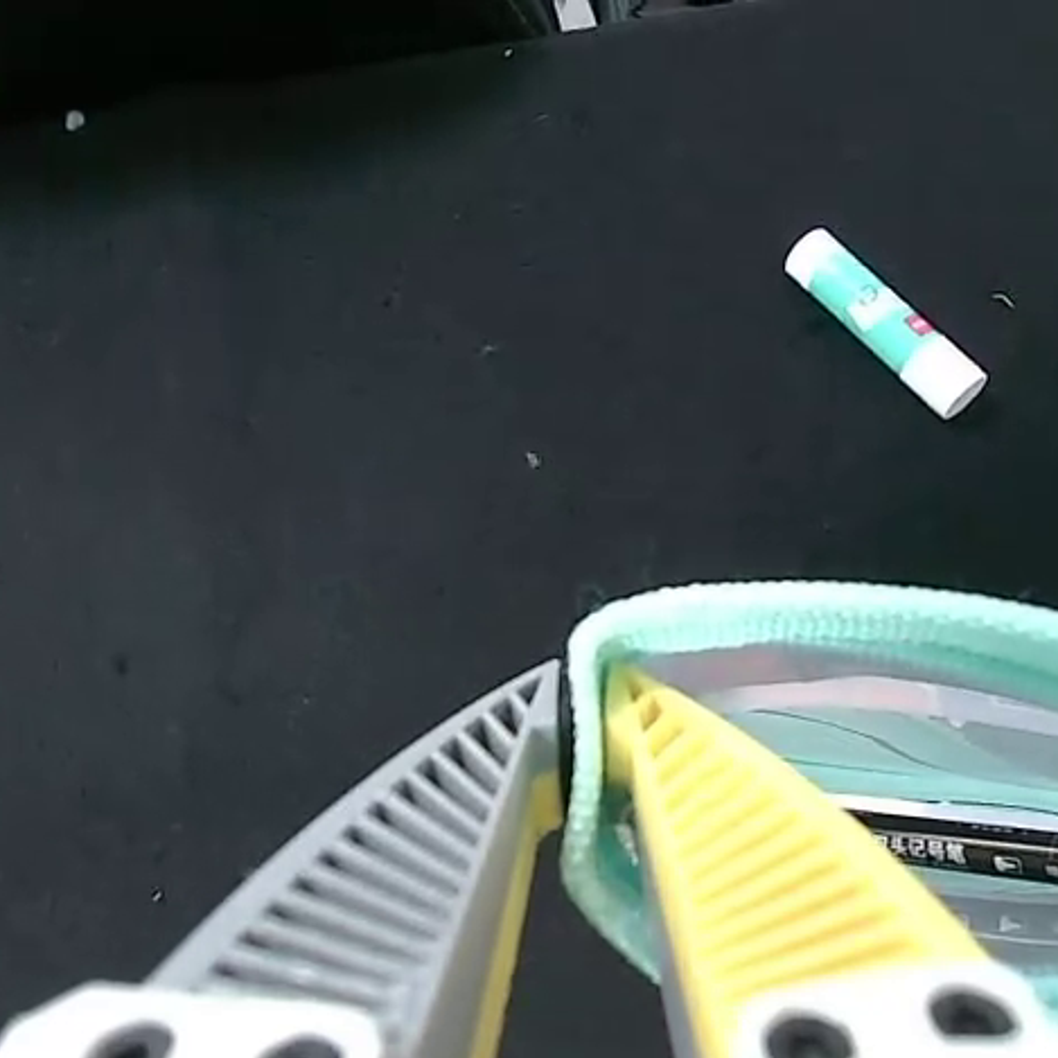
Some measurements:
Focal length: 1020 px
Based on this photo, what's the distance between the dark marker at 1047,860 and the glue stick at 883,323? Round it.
15 cm
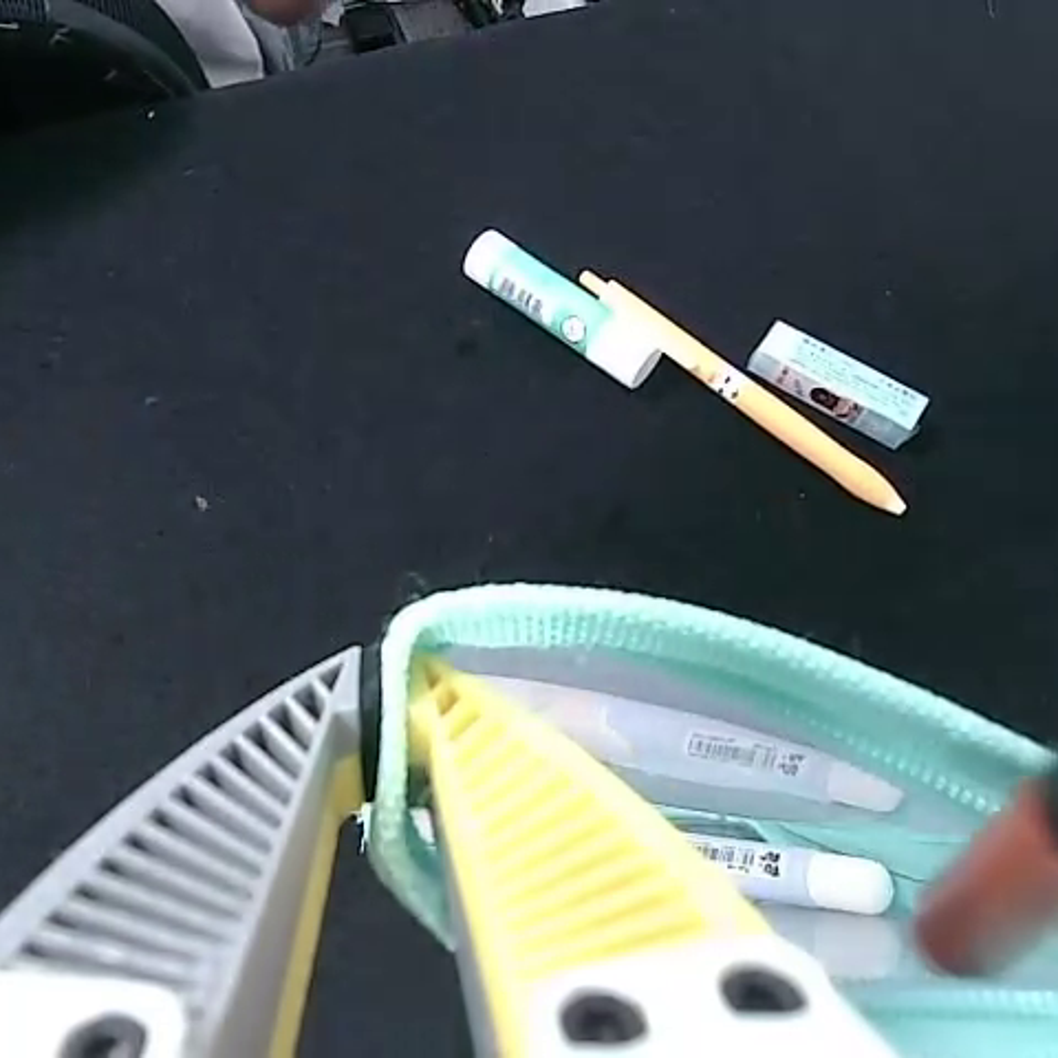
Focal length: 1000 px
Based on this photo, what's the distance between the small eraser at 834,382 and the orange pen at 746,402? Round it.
3 cm
